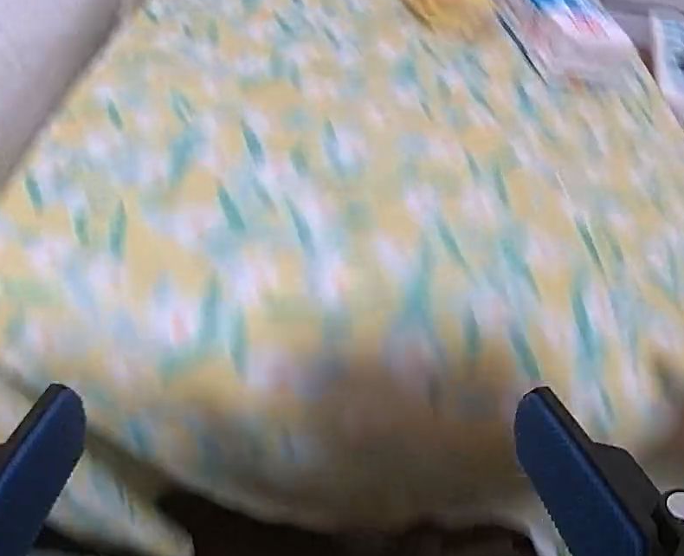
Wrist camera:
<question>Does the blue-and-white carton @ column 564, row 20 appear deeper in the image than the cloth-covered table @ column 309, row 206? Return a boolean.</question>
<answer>true</answer>
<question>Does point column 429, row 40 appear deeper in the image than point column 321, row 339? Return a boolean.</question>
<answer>true</answer>
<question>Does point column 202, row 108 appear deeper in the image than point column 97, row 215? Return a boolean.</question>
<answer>true</answer>
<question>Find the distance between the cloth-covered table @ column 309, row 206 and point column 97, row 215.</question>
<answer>approx. 88 mm</answer>
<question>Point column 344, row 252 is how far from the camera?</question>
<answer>approx. 208 mm</answer>
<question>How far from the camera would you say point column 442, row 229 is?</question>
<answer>approx. 223 mm</answer>
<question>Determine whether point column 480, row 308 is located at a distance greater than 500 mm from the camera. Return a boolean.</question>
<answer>false</answer>
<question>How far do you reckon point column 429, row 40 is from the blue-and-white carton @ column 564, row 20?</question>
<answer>approx. 92 mm</answer>
